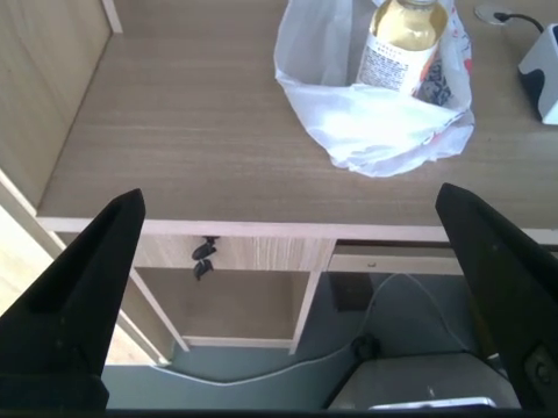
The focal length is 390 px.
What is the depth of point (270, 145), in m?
0.456
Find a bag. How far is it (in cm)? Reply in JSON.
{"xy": [381, 129], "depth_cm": 38.9}
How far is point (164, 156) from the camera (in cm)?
44.7
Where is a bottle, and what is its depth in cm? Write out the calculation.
Location: (409, 21)
Edge pixels: (368, 33), (433, 50)
Span in pixels = sqrt((433 - 368)^2 + (50 - 33)^2) = 67 px
Actual span ≈ 6.2 cm
Distance = focal length * actual span / span in pixels = 390 * 6.2 / 67 = 36.1 cm
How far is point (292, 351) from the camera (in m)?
0.986
